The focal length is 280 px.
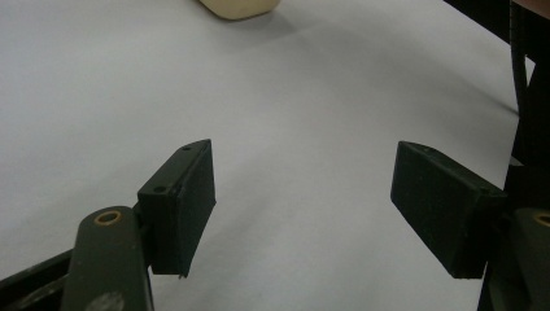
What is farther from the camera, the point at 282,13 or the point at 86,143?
the point at 282,13

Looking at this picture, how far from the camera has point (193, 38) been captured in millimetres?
227

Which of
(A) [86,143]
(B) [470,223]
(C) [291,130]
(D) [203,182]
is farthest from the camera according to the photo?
(C) [291,130]

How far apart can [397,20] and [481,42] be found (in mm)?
163

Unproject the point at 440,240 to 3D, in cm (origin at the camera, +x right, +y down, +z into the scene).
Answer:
(4.8, 2.4, 8.1)

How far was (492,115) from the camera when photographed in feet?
1.039

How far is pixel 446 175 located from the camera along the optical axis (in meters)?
0.079

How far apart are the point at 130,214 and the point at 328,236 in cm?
12.7

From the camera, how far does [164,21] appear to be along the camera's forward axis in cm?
22.6

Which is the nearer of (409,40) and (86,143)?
(86,143)

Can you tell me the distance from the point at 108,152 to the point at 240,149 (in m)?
0.076

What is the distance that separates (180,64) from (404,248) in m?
0.202

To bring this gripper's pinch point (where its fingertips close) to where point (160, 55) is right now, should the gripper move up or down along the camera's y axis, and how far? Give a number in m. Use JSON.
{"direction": "up", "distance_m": 0.076}

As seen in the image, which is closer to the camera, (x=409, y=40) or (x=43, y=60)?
(x=43, y=60)

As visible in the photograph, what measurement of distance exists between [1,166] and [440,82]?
38.3 cm

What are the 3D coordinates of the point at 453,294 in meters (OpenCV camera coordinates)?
(0.112, 0.088, 0.176)

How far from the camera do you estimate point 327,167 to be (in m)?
0.199

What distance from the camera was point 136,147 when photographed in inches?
6.36

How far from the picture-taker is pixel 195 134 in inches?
7.04

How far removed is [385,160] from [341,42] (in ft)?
0.483

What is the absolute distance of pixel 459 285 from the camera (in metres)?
0.181

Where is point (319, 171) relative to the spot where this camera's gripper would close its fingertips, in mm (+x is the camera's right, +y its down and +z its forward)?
(21, 9, 84)

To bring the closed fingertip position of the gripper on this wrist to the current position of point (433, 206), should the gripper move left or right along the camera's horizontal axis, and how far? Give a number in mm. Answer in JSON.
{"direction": "right", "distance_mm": 38}

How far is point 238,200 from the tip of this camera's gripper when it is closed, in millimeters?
66

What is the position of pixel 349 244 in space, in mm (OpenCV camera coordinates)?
(46, 54, 172)

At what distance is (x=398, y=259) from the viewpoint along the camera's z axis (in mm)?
177

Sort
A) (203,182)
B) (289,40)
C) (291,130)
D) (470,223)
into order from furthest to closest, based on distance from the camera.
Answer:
(289,40) → (291,130) → (203,182) → (470,223)
